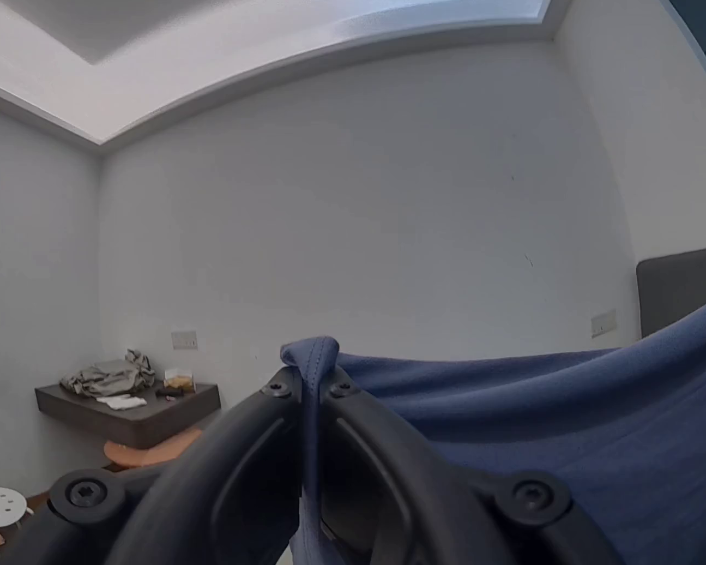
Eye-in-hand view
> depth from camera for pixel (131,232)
160.8 cm
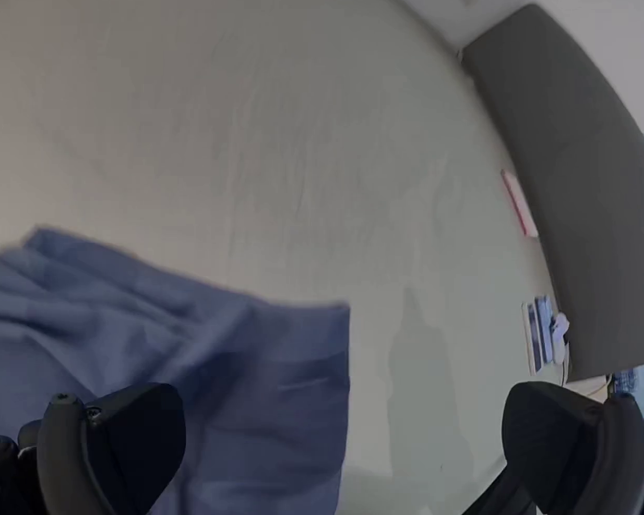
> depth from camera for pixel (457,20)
97.2 cm
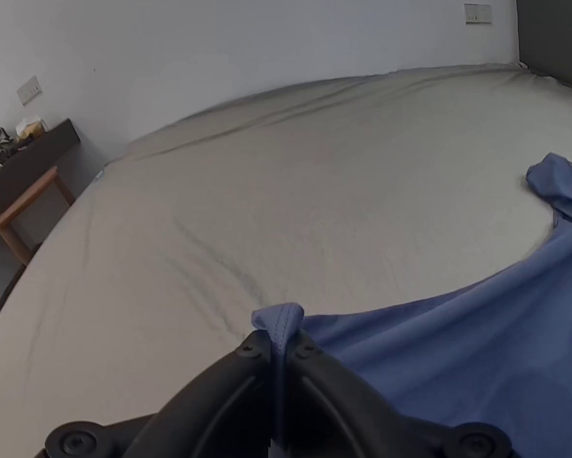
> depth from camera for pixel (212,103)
107.0 cm
